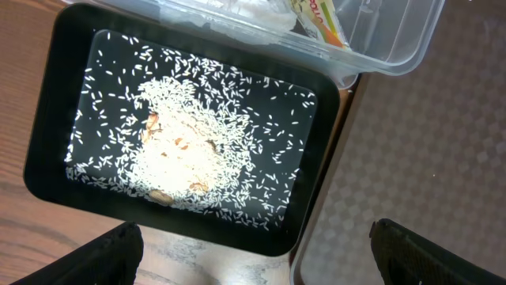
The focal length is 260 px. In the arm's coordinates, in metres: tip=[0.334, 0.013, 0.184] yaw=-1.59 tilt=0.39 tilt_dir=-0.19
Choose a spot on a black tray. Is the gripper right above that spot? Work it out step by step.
Black tray: at (83, 19)
Going straight down, the gripper lands at: (242, 160)
Offset right in the image ≈ -0.152 m
Offset up in the image ≈ 0.139 m
Image right, in the arm's axes = (cos(yaw), sin(yaw)) = (cos(-1.59), sin(-1.59)) = (-0.019, -1.000)
Image up, in the arm's axes = (-sin(yaw), cos(yaw)) = (1.000, -0.019)
Move = offset right * image right + offset up * image up = -0.152 * (-0.019, -1.000) + 0.139 * (1.000, -0.019) = (0.142, 0.149) m
New position = tip + move = (0.334, 0.013) + (0.142, 0.149) = (0.476, 0.162) m
Length of the move = sqrt(0.142^2 + 0.149^2) = 0.206 m
Lined up (within 0.02 m)? 0.206 >= 0.02, so no
